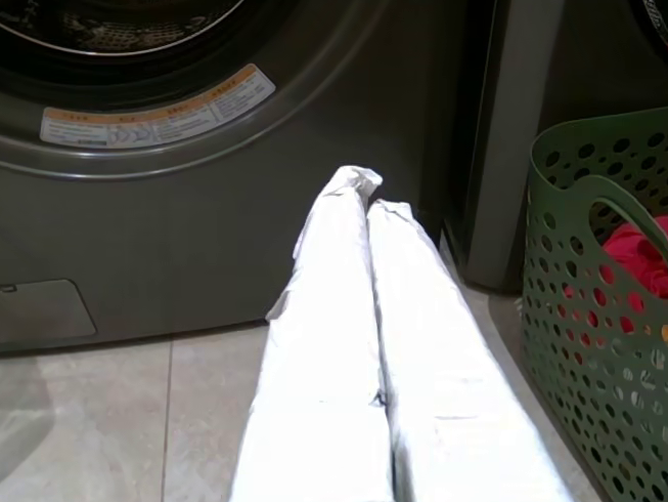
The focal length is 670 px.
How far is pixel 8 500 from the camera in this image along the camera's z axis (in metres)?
0.714

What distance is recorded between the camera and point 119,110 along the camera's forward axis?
64.8cm

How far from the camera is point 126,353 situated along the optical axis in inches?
33.41

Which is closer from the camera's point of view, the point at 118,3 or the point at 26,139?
the point at 26,139

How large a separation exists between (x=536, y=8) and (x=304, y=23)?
21.3 centimetres

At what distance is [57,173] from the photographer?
64.7 centimetres

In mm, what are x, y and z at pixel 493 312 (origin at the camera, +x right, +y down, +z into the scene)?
(206, 80, 880)

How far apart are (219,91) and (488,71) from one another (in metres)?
0.274

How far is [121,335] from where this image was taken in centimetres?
82.6

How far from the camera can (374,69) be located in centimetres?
63.5

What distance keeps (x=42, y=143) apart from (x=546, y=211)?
49.0cm

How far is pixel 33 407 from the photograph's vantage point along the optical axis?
796mm

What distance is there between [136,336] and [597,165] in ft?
1.893

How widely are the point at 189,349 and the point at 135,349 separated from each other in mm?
71

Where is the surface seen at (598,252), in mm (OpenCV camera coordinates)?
(219, 1, 561)

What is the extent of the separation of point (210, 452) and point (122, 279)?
223mm

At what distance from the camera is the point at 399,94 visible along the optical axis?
2.173ft

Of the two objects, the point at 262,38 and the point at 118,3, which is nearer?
the point at 262,38

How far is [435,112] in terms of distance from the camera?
69.3 centimetres

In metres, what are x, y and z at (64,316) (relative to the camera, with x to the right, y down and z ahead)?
(-0.327, 0.078, 0.788)
